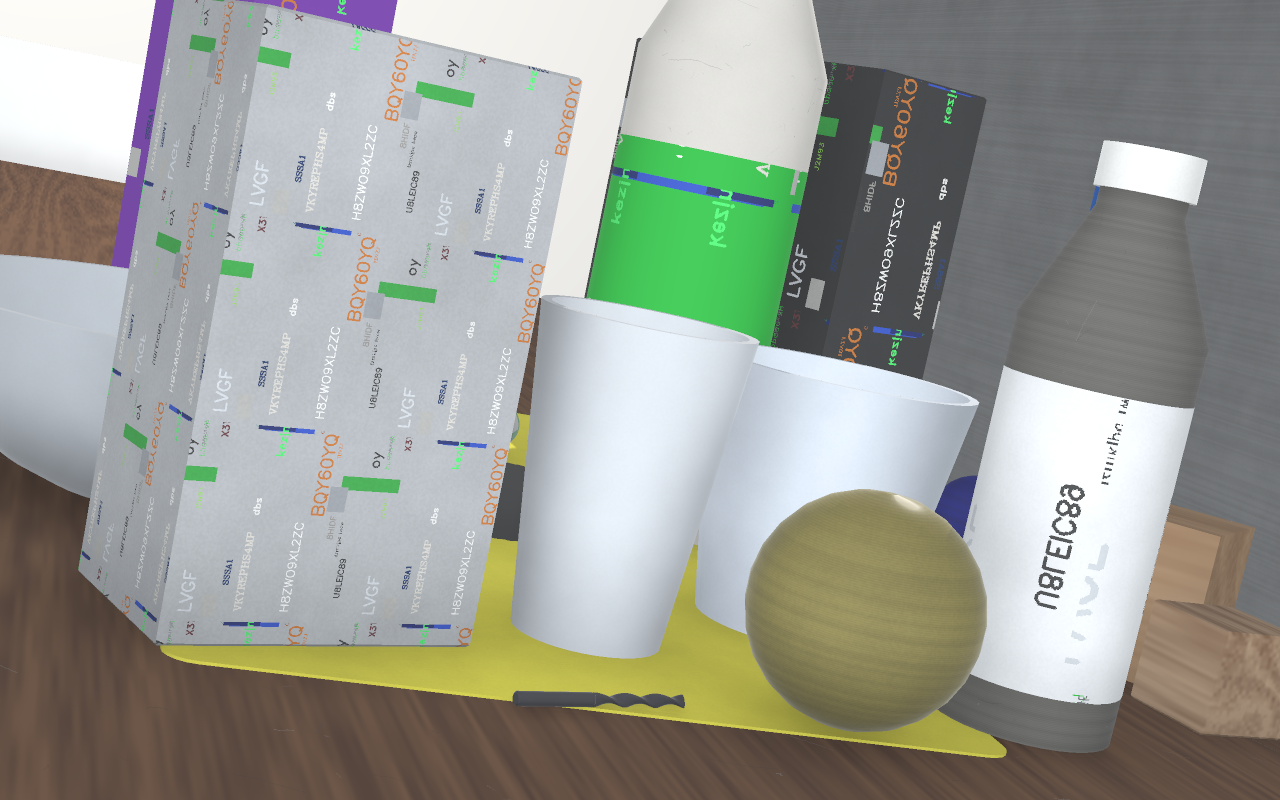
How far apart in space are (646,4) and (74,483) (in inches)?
148.73

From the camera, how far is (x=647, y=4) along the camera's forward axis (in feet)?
13.802

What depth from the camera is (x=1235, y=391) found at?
1.170 m

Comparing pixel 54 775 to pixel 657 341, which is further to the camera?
pixel 657 341

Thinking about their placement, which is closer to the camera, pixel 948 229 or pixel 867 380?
pixel 867 380

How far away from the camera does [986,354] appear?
1477mm

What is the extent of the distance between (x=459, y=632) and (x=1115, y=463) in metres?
0.191

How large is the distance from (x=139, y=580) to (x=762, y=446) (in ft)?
0.656

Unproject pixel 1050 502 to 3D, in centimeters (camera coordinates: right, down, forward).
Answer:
(11.7, 2.9, 50.9)

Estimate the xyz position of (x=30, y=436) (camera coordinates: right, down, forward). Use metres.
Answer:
(-0.184, 0.011, 0.538)

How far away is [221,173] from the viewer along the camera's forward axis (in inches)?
17.13

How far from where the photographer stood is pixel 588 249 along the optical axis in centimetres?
426.9

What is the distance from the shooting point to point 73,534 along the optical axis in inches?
20.92

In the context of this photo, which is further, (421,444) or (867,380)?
(867,380)

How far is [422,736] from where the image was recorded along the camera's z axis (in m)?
0.421

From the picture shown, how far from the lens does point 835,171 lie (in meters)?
0.733

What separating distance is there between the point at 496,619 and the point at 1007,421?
0.162 meters
